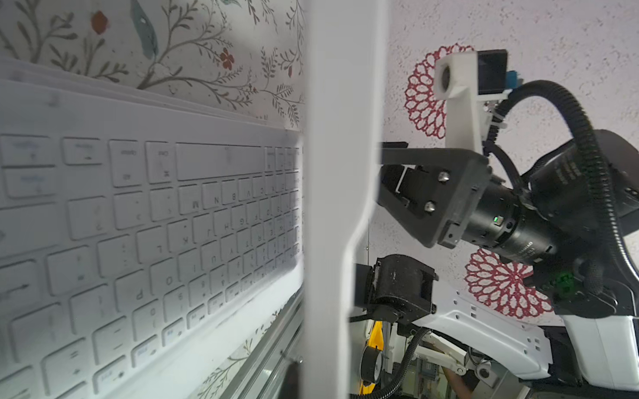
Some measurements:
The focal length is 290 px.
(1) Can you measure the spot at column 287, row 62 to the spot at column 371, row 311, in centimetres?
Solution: 32.8
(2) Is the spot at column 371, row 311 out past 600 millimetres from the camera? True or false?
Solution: false
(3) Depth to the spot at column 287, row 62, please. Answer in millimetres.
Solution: 282
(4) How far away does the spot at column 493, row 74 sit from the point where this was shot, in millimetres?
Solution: 231
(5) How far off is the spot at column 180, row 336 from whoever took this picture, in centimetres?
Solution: 15.6
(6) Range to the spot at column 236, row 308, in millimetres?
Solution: 206
